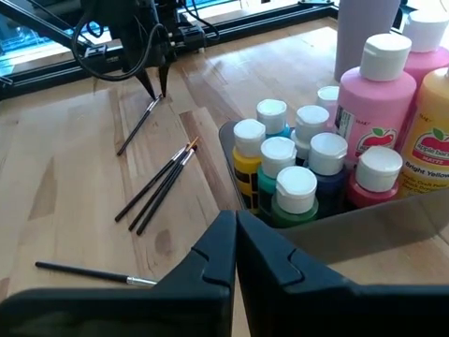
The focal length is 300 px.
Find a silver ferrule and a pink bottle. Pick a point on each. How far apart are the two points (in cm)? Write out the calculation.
Silver ferrule: pixel (134, 281), depth ≈ 28.1 cm
Pink bottle: pixel (377, 89), depth ≈ 20.9 cm
Difference across the image ≈ 24.7 cm
Depth difference = 28.1 - 20.9 = 7.2 cm
Straight-line distance = √(difference across the image² + depth difference²) = √(24.7² + 7.2²) = 25.7 cm
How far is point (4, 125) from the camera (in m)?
0.521
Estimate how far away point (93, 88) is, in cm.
58.1
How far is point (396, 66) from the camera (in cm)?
20.1
